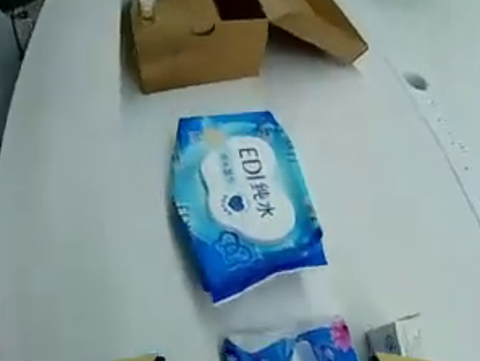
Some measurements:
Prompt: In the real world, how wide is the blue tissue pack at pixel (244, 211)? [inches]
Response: Just about 4.6 in.

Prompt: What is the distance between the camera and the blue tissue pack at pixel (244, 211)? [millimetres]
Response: About 289 mm.

